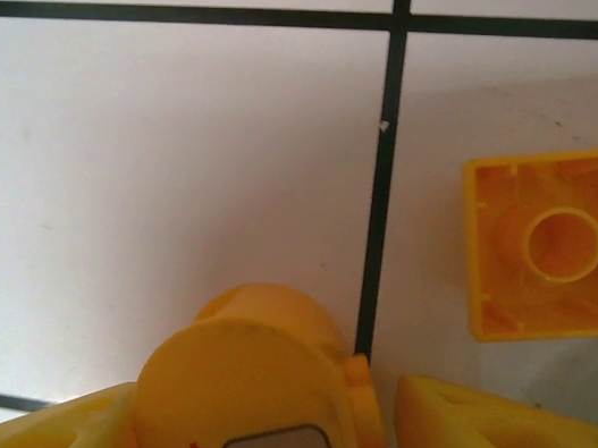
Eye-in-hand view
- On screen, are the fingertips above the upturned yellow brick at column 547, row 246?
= no
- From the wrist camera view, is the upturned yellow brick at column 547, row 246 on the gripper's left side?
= no
